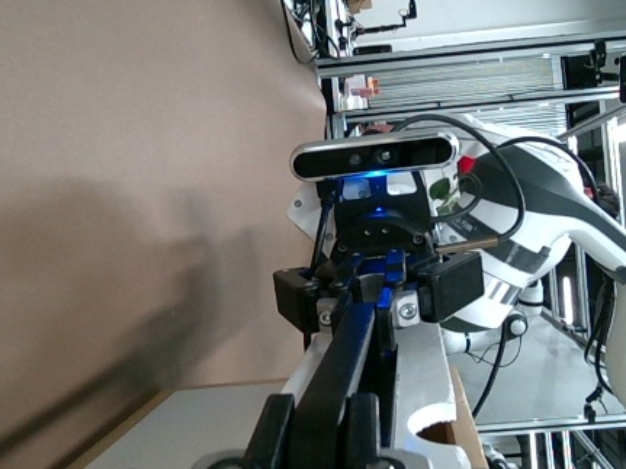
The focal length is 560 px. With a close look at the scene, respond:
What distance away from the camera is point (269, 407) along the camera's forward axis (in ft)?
0.502

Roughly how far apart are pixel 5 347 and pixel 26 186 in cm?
7.8

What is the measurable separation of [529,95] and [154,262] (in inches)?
71.73

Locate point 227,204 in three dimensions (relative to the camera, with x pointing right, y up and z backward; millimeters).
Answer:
(-91, 33, -613)

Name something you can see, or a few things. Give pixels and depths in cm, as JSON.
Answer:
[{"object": "black bar", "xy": [346, 368], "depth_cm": 16.4}]

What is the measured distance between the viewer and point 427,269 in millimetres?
303

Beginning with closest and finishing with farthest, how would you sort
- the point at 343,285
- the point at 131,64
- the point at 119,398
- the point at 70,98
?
the point at 343,285, the point at 70,98, the point at 119,398, the point at 131,64

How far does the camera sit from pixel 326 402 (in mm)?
144

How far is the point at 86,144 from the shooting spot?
34.6 centimetres

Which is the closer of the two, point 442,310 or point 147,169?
point 442,310

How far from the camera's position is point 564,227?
1.715ft

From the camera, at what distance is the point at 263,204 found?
775 millimetres

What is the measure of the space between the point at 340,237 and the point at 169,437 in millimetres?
161

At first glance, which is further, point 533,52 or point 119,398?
point 533,52

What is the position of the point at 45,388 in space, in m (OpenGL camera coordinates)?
(-0.134, -0.077, -0.296)

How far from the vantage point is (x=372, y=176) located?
13.55 inches

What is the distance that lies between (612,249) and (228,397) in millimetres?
374

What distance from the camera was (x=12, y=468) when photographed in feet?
0.884
